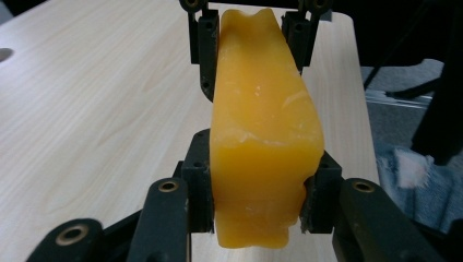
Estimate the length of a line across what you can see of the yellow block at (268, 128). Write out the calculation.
Real size ≈ 3.2 cm
Edge pixels: (211, 128), (321, 128)
Apparent size = 321 − 211 = 110 px
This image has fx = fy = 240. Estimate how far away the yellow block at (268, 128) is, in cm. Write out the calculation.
Distance = focal length × real size ÷ apparent size = 240 × 3.2 ÷ 110 = 7.0 cm
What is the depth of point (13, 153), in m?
0.23
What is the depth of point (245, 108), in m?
0.07
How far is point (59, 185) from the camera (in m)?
0.20
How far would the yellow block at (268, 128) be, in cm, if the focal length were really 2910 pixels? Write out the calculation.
Distance = focal length × real size ÷ apparent size = 2910 × 3.2 ÷ 110 = 84.7 cm
